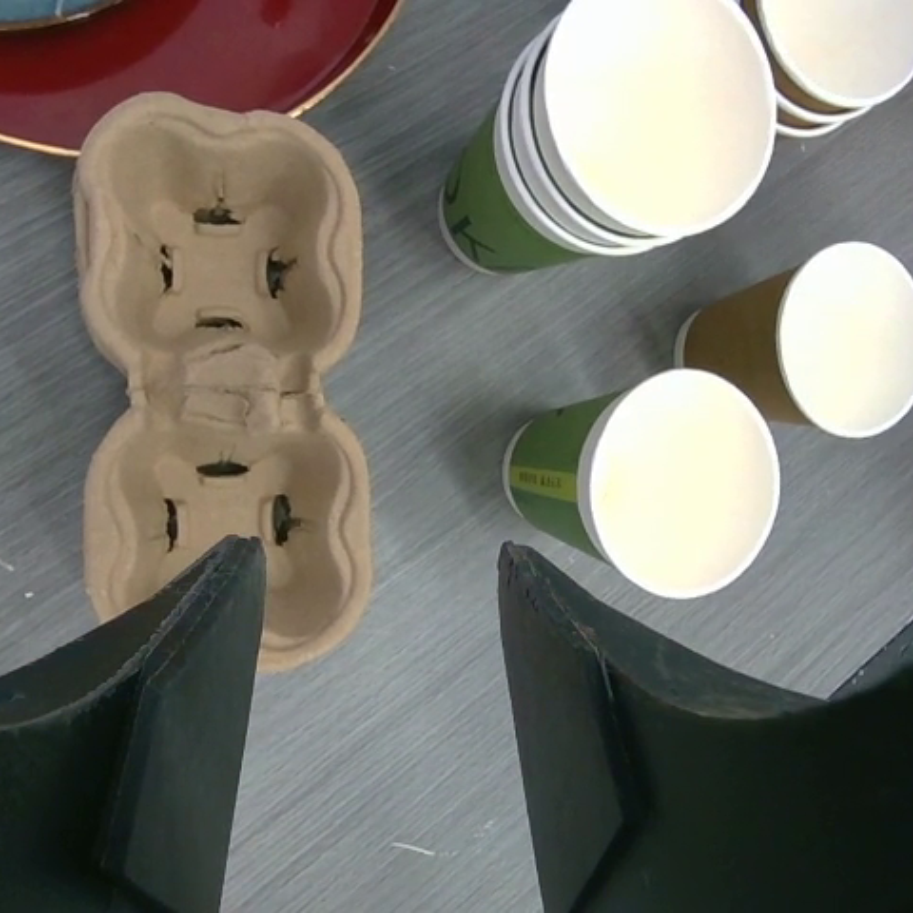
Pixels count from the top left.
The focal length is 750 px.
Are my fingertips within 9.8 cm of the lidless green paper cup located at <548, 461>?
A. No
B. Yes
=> A. No
